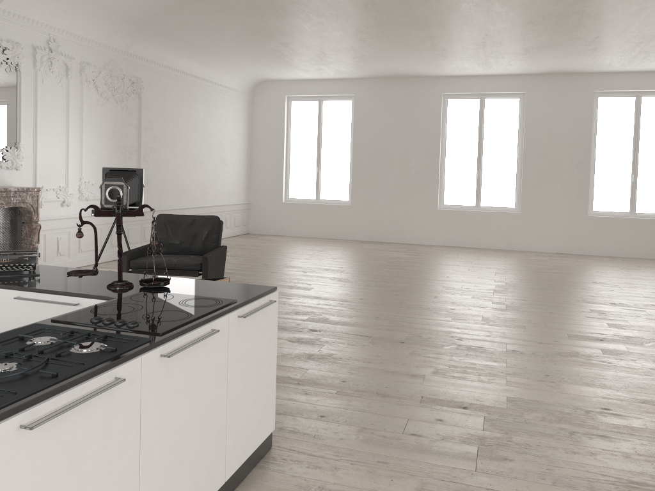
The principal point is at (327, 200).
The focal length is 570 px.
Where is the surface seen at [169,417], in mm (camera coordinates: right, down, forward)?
(-582, 798, 2080)

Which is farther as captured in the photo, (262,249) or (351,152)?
(351,152)

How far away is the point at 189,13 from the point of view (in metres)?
8.26

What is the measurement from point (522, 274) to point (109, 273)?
7373 millimetres

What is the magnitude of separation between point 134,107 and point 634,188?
32.9 ft

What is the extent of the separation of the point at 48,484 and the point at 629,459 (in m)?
2.92

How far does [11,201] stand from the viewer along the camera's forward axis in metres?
6.79

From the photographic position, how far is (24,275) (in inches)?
124

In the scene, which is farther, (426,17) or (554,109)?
(554,109)

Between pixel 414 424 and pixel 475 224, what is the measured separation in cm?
964

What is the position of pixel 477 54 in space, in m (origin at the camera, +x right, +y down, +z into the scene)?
(2.76, -2.68, 10.42)

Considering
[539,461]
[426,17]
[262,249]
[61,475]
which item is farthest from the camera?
[262,249]

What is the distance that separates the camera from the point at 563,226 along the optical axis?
1208cm

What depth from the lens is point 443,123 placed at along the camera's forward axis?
42.4ft

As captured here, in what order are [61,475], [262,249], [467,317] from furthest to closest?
[262,249]
[467,317]
[61,475]

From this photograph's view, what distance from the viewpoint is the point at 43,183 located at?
7.87 meters

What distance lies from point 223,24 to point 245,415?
7.31m

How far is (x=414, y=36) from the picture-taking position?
925 centimetres

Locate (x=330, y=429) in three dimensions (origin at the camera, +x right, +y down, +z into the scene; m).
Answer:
(0.02, 1.35, 3.33)

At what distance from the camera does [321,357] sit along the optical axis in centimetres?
466

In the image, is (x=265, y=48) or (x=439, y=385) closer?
(x=439, y=385)

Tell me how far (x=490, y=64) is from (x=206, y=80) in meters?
5.84

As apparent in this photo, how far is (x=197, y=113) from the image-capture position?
460 inches
